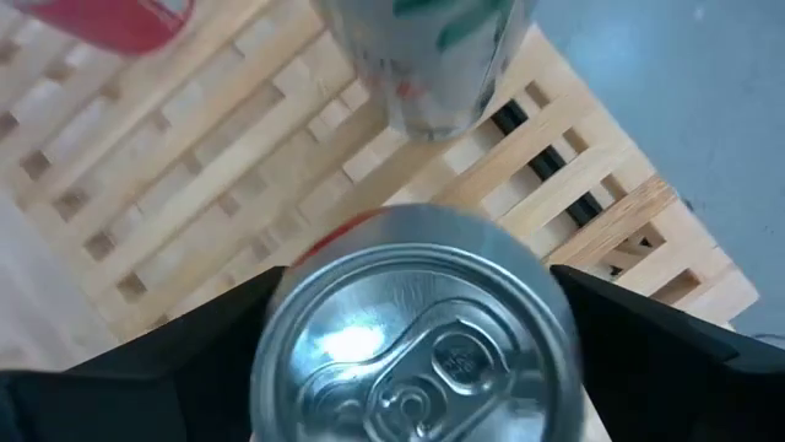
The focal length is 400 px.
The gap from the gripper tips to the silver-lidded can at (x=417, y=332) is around 4.0 cm.
